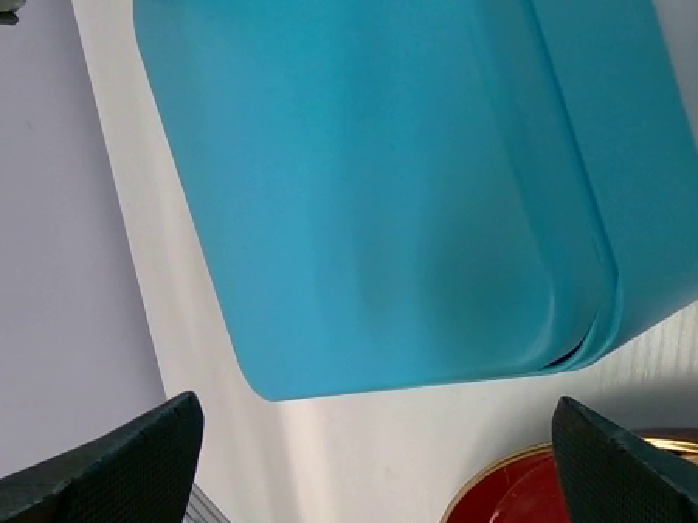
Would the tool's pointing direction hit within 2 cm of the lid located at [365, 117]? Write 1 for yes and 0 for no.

0

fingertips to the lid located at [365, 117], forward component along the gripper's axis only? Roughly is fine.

7 cm.

